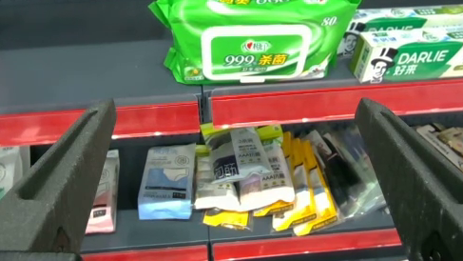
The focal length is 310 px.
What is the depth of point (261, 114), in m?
0.314
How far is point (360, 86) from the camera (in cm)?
31.1
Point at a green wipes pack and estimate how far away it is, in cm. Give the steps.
Position in the image: (259, 33)
Endpoints: (173, 35), (344, 31)
Size in pixels = √((344 − 173)² + (35 − 31)²) = 171 px
True size ≈ 15.3 cm
Distance = focal length × true size / size in pixels = 310 × 15.3 / 171 = 27.7 cm
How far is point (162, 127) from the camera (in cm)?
33.7
